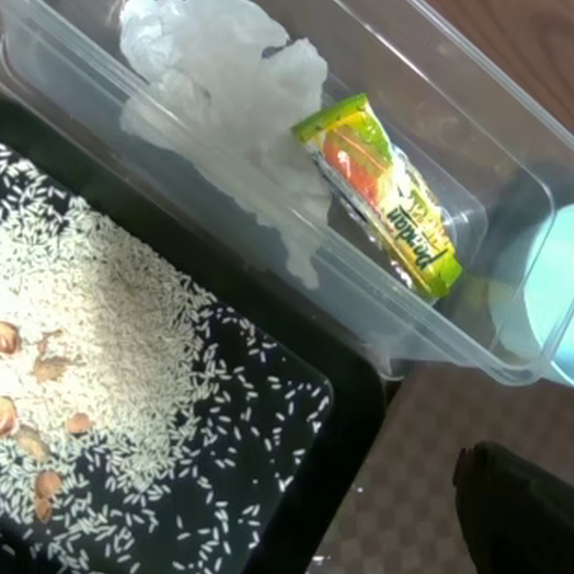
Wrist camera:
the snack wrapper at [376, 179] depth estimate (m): 0.361
